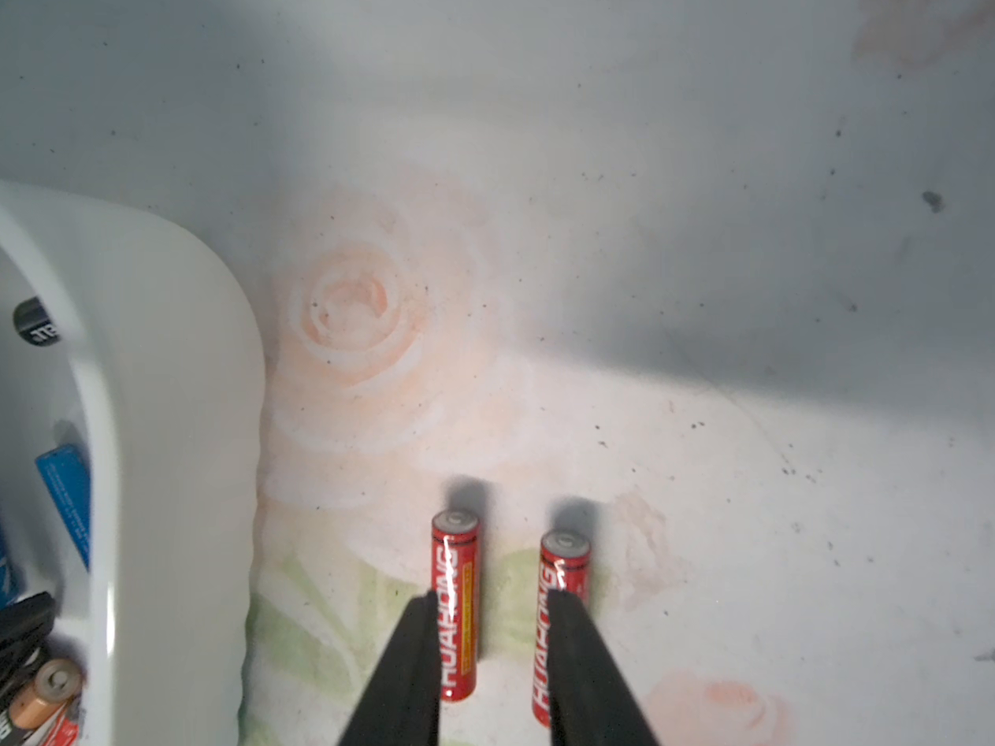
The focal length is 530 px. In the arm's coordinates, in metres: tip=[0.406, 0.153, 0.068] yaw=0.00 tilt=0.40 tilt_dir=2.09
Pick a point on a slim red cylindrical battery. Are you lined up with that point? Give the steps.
Slim red cylindrical battery: pixel (454, 527)
Going straight down, the gripper lands at: (516, 477)
Gap right in the picture ≈ -0.016 m
Gap up in the picture ≈ -0.011 m
Picture right, in the arm's axes = (cos(yaw), sin(yaw)) = (cos(0.00), sin(0.00)) = (1.000, 0.000)
Picture up, in the arm's axes = (-sin(yaw), cos(yaw)) = (0.000, 1.000)
Move = gap right * picture right + gap up * picture up = -0.016 * (1.000, 0.000) + (-0.011) * (0.000, 1.000) = (-0.016, -0.011) m
New position = tip + move = (0.406, 0.153) + (-0.016, -0.011) = (0.390, 0.142) m
Distance to move = sqrt((-0.016)^2 + (-0.011)^2) = 0.019 m
Lined up (within 0.02 m)? 0.019 < 0.02, so yes
